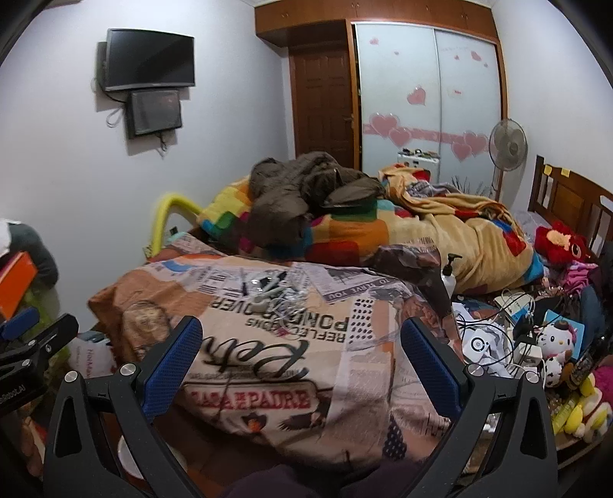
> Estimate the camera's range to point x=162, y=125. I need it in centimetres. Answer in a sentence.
From where the picture was taken, point x=162, y=125 is about 110.8 cm away.
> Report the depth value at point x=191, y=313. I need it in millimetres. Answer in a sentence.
From the viewpoint of this photo, point x=191, y=313 is 514 mm away.
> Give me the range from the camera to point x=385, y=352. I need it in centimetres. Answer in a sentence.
Along the camera's viewing axis, point x=385, y=352 is 38.8 cm out.
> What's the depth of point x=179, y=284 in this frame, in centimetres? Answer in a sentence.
In this image, the depth of point x=179, y=284 is roughly 58.9 cm.
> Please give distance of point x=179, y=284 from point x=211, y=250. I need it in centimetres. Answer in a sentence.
The distance of point x=179, y=284 from point x=211, y=250 is about 32.9 cm.
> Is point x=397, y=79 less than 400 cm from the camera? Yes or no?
Yes
